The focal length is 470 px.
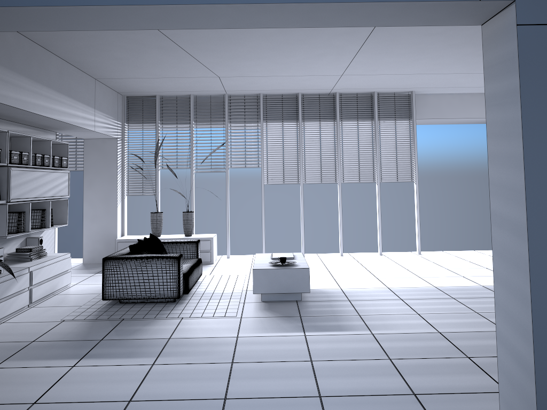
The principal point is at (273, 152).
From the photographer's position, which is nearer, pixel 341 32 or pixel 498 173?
pixel 498 173

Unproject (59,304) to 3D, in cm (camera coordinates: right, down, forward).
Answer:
(-250, 177, 549)

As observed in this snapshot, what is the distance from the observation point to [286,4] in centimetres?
227

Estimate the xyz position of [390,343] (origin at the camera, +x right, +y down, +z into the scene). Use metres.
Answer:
(0.98, 1.60, 3.95)

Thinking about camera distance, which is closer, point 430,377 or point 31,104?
point 430,377

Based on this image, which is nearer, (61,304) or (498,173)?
(498,173)

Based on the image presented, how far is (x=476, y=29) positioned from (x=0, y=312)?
5905mm

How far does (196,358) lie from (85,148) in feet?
18.9

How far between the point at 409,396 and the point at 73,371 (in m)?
2.40

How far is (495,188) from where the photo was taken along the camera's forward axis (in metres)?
2.49

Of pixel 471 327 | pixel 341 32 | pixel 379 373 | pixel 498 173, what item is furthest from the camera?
pixel 341 32

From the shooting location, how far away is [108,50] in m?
5.90

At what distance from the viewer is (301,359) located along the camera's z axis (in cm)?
364

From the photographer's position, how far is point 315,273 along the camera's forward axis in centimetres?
710

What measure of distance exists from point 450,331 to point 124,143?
6.52 meters

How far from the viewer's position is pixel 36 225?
635cm

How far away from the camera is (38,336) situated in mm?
4305

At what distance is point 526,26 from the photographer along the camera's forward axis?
2632mm

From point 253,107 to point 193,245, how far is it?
3187 mm

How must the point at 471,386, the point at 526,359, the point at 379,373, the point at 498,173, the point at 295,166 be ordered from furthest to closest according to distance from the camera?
the point at 295,166 → the point at 379,373 → the point at 471,386 → the point at 498,173 → the point at 526,359

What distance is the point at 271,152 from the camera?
891cm

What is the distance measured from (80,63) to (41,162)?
144 cm

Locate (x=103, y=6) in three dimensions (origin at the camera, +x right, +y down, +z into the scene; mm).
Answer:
(-810, -701, 2250)
